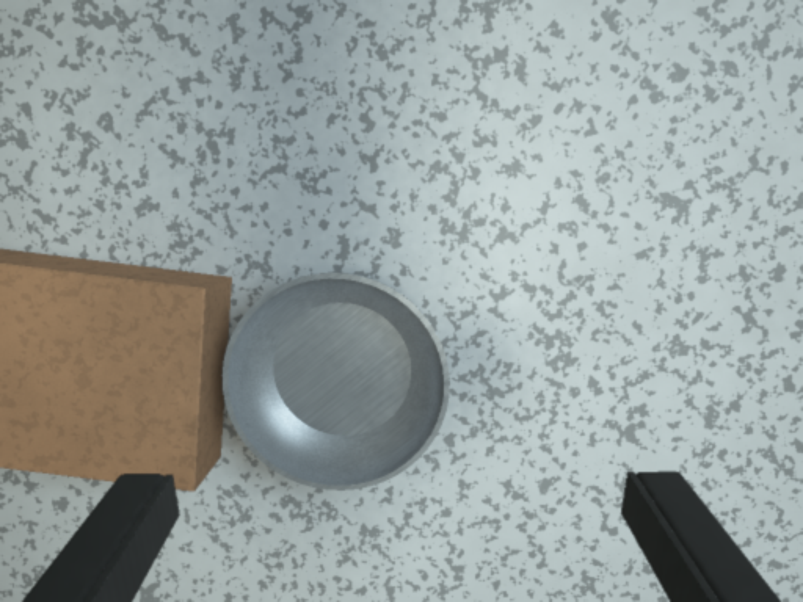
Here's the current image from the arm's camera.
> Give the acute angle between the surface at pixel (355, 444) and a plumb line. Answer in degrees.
~54 deg.
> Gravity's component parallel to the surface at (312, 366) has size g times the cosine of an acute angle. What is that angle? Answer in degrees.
~90 deg.
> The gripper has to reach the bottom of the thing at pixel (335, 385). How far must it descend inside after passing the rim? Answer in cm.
~2.1 cm.
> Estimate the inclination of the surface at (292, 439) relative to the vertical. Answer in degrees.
~46 deg.
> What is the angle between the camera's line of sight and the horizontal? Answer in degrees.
~79 deg.
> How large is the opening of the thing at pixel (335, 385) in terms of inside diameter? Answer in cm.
~9.1 cm.
